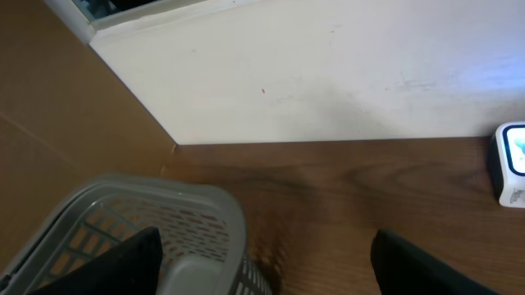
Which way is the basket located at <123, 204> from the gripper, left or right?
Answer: Left!
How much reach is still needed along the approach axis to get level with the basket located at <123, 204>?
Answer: 0.248 metres from the fingertips.
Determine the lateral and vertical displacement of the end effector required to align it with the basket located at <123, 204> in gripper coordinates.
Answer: It's 0.211 metres to the left and 0.179 metres down in the gripper's frame.
